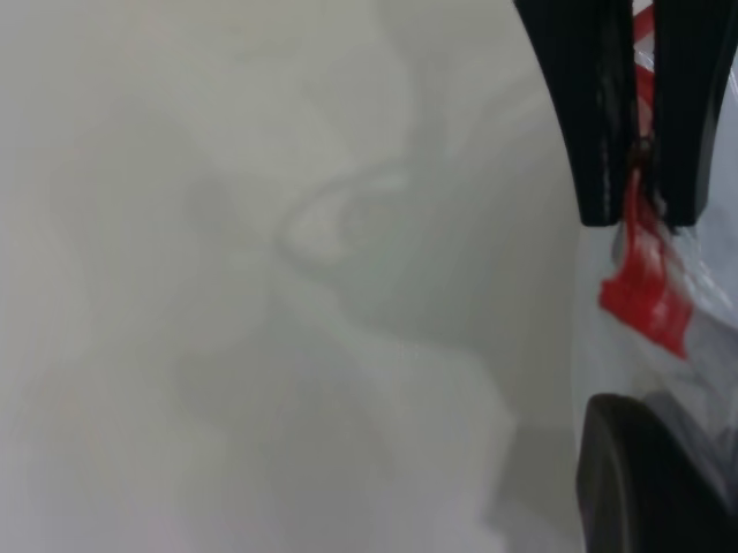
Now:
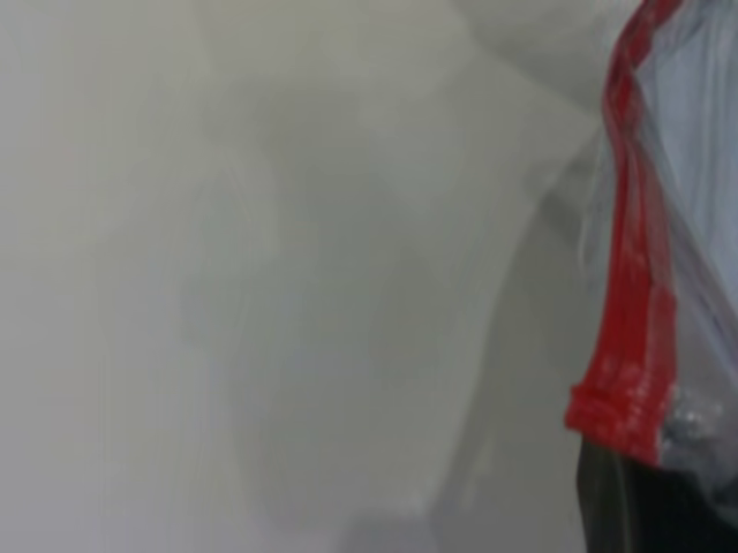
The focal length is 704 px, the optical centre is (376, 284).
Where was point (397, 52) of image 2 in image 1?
[306, 245]
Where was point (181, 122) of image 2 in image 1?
[90, 356]
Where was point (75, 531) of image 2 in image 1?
out of view
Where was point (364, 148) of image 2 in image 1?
[285, 354]
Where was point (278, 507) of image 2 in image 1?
out of view
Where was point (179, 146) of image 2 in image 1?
[90, 384]
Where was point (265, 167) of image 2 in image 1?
[183, 393]
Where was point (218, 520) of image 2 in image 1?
out of view
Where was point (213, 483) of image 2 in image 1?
out of view
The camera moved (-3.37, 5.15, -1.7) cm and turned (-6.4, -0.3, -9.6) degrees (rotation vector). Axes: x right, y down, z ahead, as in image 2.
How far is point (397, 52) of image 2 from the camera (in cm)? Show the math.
Same point in image 1: (306, 245)
Lens distortion: small
Without the rotation = (306, 245) rotated by (6.4, 0.3, 9.6) degrees = (323, 155)
Shift in y = 155 - 52 = 103 px
Pixels from centre = 155 - 284 = -129 px
Depth = (focal length * move down - pixels from centre * move ahead) / shift = (704 * 5.15 - (-129) * (-1.7)) / 103 = (3625.6 - 219.3) / 103 = 3406.3 / 103 = 33.1 cm
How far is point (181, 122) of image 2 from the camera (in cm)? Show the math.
Same point in image 1: (90, 356)
Lens distortion: small
Without the rotation = (90, 356) rotated by (6.4, 0.3, 9.6) degrees = (93, 229)
Shift in y = 229 - 122 = 107 px
Pixels from centre = 229 - 284 = -55 px
Depth = (focal length * move down - pixels from centre * move ahead) / shift = (704 * 5.15 - (-55) * (-1.7)) / 107 = (3625.6 - 93.5) / 107 = 3532.1 / 107 = 33.0 cm
